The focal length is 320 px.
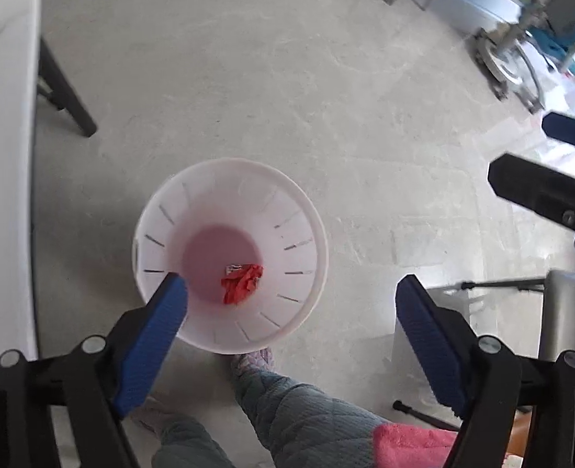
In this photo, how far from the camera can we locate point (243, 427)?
834 millimetres

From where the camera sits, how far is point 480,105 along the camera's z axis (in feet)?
4.62

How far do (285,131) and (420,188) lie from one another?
0.56m

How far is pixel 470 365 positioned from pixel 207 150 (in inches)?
37.87

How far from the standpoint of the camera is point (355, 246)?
1035 mm

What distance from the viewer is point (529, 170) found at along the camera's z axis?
88 mm

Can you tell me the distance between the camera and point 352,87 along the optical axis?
1149 mm

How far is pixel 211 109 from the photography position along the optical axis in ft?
3.18

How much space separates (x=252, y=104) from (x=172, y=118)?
27.1 centimetres

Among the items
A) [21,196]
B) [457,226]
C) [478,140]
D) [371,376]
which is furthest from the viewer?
[478,140]

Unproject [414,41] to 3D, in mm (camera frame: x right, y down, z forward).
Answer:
(659, -972, 1344)

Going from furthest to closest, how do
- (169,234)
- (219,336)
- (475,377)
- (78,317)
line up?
1. (78,317)
2. (169,234)
3. (219,336)
4. (475,377)

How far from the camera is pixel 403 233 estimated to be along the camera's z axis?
3.613ft

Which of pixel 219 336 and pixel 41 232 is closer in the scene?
pixel 219 336

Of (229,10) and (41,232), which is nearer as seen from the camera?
(41,232)

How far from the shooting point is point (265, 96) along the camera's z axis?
1.03 meters

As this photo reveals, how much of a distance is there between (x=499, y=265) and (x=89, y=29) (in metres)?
2.01

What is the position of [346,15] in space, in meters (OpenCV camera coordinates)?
(0.277, -1.003, 1.231)

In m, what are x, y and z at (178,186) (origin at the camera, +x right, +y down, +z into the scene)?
(-0.146, -0.061, 0.408)

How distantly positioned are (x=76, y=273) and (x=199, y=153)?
52.2 cm

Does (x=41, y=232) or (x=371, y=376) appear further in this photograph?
(x=371, y=376)

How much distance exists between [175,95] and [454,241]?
3.847 feet

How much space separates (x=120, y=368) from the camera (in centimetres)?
7.4
